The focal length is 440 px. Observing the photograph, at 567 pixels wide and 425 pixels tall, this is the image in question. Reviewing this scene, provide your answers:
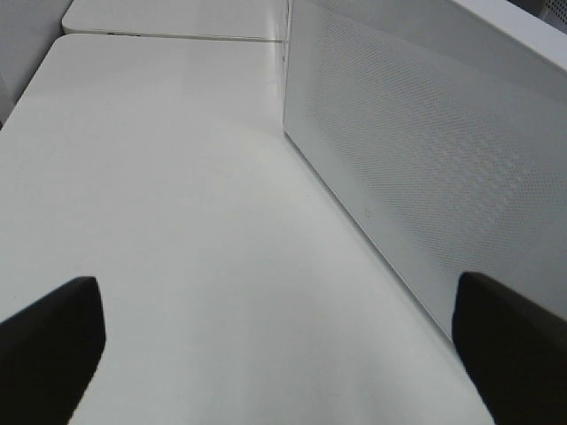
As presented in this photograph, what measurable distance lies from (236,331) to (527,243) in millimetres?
229

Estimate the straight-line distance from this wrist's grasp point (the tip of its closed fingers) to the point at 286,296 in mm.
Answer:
277

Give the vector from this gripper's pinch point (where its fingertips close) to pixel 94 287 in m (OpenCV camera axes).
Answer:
(-0.048, -0.007, -0.007)

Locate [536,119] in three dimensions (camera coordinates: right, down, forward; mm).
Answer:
(135, -39, 234)

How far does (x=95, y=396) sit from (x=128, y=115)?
343mm

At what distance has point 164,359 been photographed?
0.350 m

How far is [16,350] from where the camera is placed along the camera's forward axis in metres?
0.083

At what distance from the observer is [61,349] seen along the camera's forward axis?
0.099 m

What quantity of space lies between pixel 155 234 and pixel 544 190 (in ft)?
1.090

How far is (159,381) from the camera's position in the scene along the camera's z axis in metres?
0.338

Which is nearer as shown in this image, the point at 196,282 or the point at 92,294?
the point at 92,294

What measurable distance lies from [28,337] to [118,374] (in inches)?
11.28

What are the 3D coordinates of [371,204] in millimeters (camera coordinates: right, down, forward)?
(85, 11, 415)

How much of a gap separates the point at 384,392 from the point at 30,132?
18.94 inches

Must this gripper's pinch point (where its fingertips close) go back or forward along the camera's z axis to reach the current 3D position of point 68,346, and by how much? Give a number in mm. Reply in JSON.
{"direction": "back", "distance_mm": 19}

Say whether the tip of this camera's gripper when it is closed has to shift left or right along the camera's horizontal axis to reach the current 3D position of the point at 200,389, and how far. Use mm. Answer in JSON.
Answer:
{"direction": "left", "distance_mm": 62}

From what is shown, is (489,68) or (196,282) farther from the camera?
(196,282)

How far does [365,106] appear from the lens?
1.218 feet

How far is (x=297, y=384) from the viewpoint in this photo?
34.0 cm

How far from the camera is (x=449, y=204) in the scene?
31.5cm

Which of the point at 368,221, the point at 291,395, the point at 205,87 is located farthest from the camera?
the point at 205,87

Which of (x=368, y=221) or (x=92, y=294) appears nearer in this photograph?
(x=92, y=294)

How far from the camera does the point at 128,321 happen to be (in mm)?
370

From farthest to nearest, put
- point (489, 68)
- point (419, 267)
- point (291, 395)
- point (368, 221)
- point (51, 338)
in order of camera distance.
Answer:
point (368, 221)
point (419, 267)
point (291, 395)
point (489, 68)
point (51, 338)

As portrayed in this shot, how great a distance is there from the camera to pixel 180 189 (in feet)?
1.560

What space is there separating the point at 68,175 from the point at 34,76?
0.216m

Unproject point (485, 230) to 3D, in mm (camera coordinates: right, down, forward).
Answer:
(135, 25, 292)
